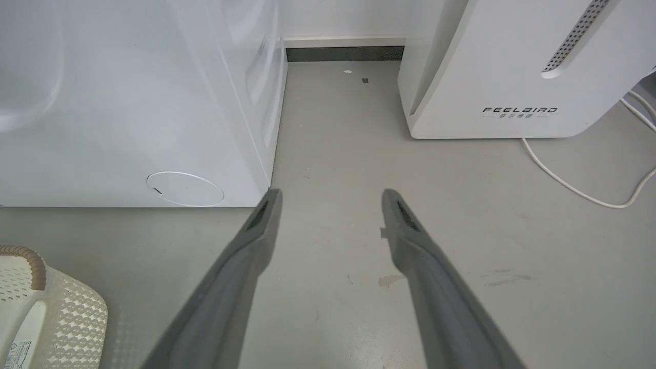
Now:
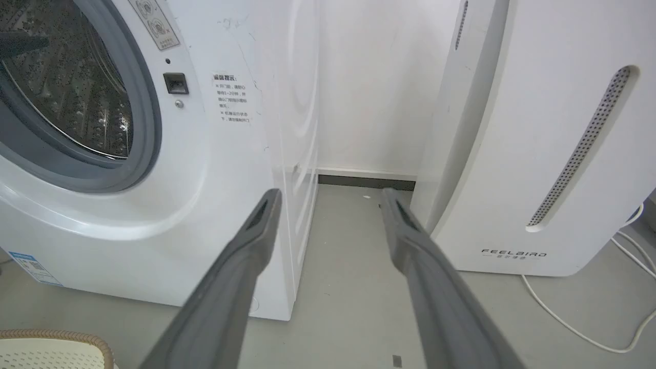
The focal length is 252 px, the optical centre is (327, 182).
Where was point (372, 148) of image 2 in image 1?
[350, 0]
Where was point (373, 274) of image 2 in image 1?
[357, 153]
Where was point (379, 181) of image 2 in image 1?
[361, 50]
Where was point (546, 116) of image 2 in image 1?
out of view
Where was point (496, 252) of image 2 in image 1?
[500, 110]
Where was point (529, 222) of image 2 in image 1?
[545, 67]
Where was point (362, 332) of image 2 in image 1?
[347, 211]
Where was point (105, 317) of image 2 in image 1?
[60, 230]
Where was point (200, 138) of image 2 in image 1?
out of view
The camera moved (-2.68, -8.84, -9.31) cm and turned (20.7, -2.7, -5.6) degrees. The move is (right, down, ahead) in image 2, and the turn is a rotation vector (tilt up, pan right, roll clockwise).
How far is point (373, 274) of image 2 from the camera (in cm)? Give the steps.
Same point in image 1: (357, 153)
Lens distortion: small
Without the rotation = (357, 153) rotated by (-20.7, 2.7, 5.6) degrees = (368, 249)
Shift in y = 249 - 274 = -25 px
Pixels from centre = 249 - 182 = 67 px
Depth = (focal length * move down - pixels from centre * move ahead) / shift = (252 * (-8.84) - 67 * (-9.31)) / (-25) = (-2227.68 - (-623.77)) / (-25) = -1603.91 / (-25) = 64.2 cm
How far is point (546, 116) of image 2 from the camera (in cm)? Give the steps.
Same point in image 1: out of view, so can't triangulate
Estimated depth ~ 37.2 cm
